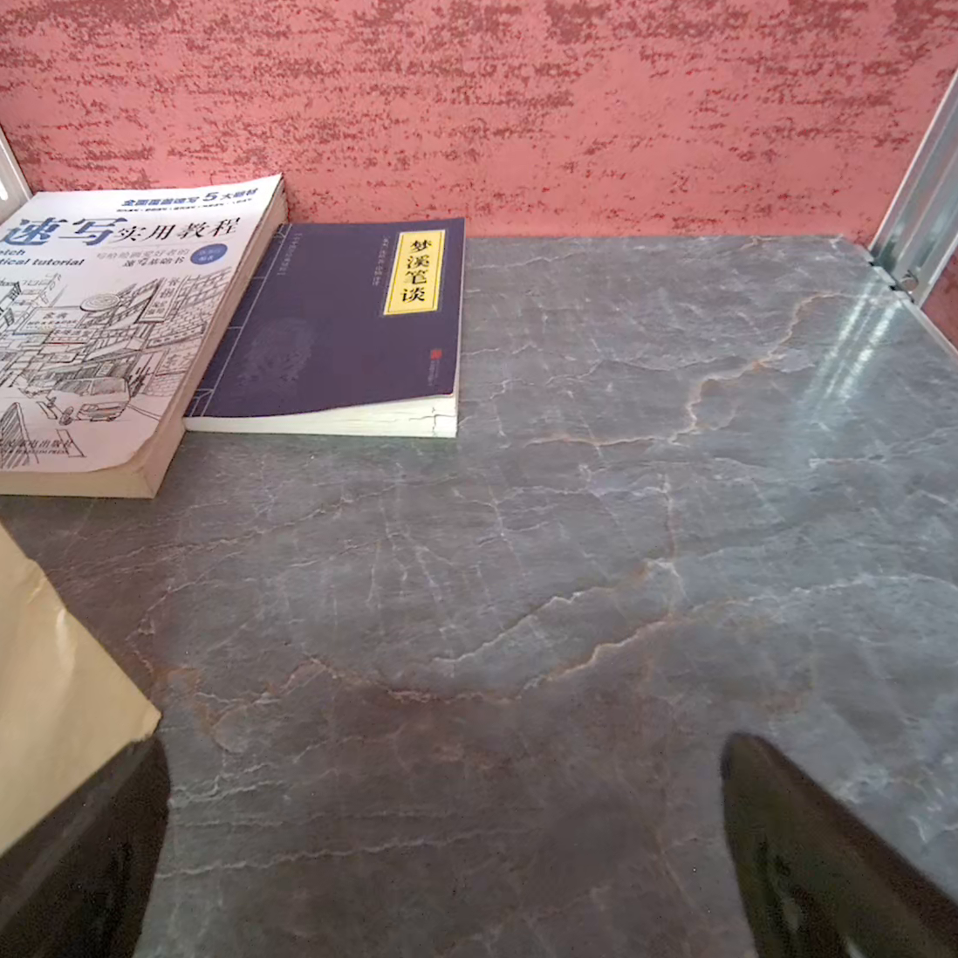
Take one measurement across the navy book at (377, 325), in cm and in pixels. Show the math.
Physical size ≈ 12.7 cm
Edge pixels: (230, 322), (459, 328)
Size in the image = √((459 − 230)² + (328 − 322)²) = 229 px
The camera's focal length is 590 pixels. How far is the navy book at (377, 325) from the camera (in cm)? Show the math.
Distance from the camera = focal length × physical size ÷ size in the image = 590 × 12.7 ÷ 229 = 32.7 cm
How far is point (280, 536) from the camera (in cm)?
23.8
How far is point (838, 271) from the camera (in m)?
0.359
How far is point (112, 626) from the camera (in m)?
0.213
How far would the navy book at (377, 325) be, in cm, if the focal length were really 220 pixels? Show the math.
Distance from the camera = focal length × physical size ÷ size in the image = 220 × 12.7 ÷ 229 = 12.2 cm
